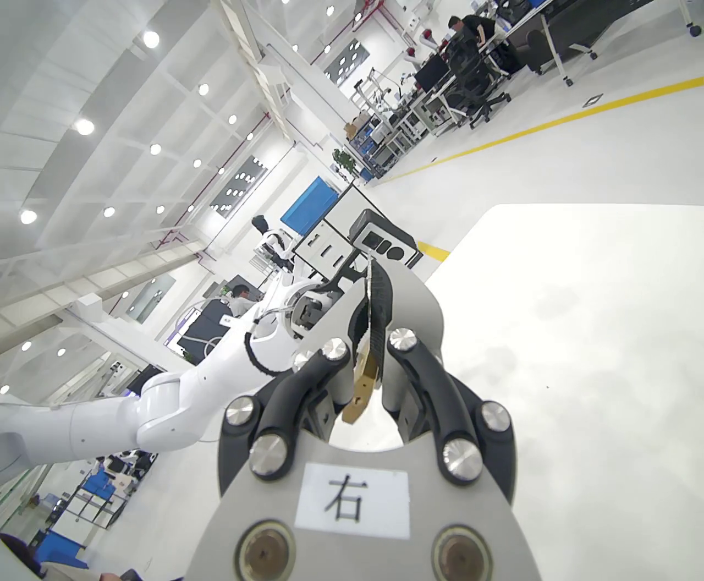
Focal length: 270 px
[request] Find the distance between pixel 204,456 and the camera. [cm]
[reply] Looks like 320.8 cm.
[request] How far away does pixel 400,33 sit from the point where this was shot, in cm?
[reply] The depth is 603.8 cm.
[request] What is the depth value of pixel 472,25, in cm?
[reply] 350.8 cm from the camera.
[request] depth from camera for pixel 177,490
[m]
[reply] Roughly 3.100 m from the viewpoint.
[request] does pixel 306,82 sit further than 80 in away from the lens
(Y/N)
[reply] Y.
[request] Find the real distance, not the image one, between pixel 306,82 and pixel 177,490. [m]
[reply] Around 6.855 m.
